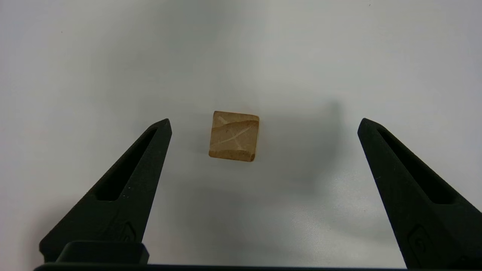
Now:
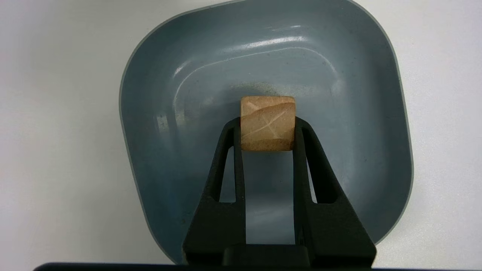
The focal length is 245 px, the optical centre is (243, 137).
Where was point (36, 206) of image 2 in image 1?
[421, 134]
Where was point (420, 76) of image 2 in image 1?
out of view
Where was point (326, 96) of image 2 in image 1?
out of view
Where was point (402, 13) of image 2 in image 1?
out of view
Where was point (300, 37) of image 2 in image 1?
out of view
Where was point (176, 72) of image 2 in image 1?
out of view
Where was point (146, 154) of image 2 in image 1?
out of view
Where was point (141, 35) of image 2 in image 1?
out of view
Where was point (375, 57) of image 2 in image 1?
out of view
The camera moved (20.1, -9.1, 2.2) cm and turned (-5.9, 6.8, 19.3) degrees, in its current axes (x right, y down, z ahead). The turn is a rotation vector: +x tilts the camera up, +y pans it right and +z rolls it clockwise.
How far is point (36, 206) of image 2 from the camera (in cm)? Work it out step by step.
Match in image 1: (421, 134)
Lens distortion: small
Corrected for the turn = (421, 134) rotated by (5.9, -6.8, -19.3) degrees = (369, 59)
Disparity in x = 369 - 36 = 333 px
Pixels from centre = 369 - 243 = 126 px
Depth = (focal length * move right - pixels from centre * move ahead) / disparity = (245 * 20.1 - 126 * 2.2) / 333 = (4924.5 - 277.2) / 333 = 4647.3 / 333 = 14.0 cm
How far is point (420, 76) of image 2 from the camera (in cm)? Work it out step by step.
Match in image 1: out of view, so can't triangulate
Depth: about 14.0 cm
